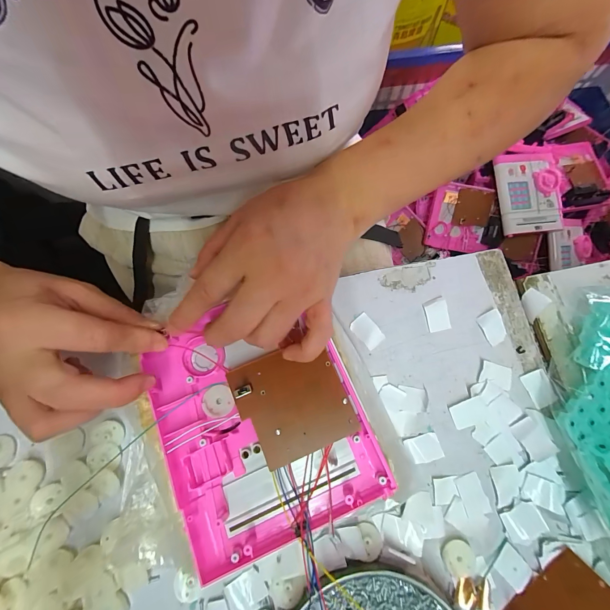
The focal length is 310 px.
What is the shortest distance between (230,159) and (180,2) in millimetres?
72

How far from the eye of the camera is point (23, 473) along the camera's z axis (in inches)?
9.28

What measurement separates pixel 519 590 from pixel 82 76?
422mm

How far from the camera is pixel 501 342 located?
27.8cm

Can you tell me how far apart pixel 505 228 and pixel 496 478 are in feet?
1.768

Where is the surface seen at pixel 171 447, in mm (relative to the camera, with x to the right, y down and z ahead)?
(-90, 96, 209)

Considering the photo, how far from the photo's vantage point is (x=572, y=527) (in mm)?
237

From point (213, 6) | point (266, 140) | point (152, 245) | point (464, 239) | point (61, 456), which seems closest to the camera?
point (213, 6)

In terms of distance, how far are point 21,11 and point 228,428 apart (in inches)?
9.56

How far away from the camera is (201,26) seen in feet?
0.465

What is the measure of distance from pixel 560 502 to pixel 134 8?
1.335 ft

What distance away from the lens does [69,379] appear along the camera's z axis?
0.562 feet

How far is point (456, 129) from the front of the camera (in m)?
0.221

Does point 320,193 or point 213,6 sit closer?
point 213,6

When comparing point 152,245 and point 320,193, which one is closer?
point 320,193

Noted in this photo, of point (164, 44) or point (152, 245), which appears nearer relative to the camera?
point (164, 44)

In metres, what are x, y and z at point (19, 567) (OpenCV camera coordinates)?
(-0.201, 0.185, 0.219)

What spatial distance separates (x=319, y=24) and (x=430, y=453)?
0.295m

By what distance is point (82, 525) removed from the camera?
0.757 feet

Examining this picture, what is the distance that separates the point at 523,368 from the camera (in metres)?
0.274

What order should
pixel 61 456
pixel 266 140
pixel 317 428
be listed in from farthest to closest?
1. pixel 61 456
2. pixel 317 428
3. pixel 266 140

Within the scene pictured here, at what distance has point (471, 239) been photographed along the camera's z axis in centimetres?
66.8

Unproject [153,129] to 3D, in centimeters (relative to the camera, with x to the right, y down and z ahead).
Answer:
(-8.4, -9.6, 17.1)
